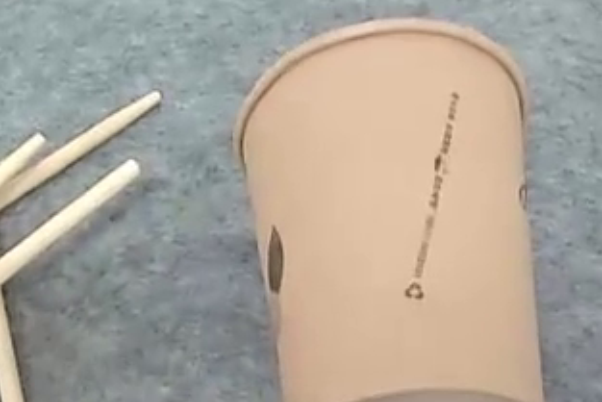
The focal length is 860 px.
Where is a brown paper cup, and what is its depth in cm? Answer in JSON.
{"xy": [379, 139], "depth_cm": 18.2}
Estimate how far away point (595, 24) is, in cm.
29.6
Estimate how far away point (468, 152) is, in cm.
18.4
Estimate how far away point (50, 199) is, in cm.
26.9
